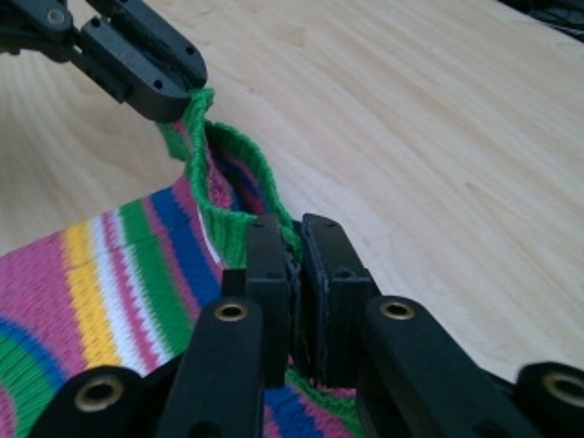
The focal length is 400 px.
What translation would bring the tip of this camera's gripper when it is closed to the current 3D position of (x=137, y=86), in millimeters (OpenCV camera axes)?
(-54, -54, 24)

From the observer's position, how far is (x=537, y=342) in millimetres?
189

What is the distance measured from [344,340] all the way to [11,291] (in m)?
0.188

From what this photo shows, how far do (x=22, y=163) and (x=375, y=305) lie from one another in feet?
0.852

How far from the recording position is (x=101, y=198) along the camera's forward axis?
228 mm

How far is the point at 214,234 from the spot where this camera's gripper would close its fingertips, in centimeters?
3.0

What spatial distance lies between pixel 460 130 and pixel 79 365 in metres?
0.260

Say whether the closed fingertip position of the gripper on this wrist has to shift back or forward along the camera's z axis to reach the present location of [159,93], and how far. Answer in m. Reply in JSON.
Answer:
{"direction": "forward", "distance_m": 0.023}

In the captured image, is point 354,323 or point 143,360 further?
point 143,360

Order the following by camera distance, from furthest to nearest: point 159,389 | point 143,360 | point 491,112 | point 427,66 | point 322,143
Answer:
point 427,66
point 491,112
point 322,143
point 143,360
point 159,389

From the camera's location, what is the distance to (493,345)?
0.614 ft

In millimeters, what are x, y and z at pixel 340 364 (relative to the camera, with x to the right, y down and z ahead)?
(9, 28, 77)

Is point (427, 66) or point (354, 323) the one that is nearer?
point (354, 323)

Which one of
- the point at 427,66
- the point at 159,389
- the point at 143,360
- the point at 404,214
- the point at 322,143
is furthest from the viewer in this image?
the point at 427,66

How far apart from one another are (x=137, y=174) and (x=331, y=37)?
0.664 ft

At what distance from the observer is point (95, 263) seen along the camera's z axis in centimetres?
19.8

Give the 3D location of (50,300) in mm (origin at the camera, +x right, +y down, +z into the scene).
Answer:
(-119, 40, 186)

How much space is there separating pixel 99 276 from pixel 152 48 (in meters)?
0.116

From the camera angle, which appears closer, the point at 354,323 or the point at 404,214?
the point at 354,323

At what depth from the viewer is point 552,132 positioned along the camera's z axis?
27.1 cm

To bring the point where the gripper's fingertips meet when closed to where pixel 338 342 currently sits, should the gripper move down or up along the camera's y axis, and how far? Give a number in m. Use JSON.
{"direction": "down", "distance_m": 0.017}

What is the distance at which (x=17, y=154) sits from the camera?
246 millimetres

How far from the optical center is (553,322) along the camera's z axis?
0.639 ft

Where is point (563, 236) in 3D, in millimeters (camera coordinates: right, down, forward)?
(144, 9, 223)

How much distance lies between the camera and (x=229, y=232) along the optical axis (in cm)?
11.9

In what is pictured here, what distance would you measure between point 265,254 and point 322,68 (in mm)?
260

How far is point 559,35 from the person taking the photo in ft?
1.099
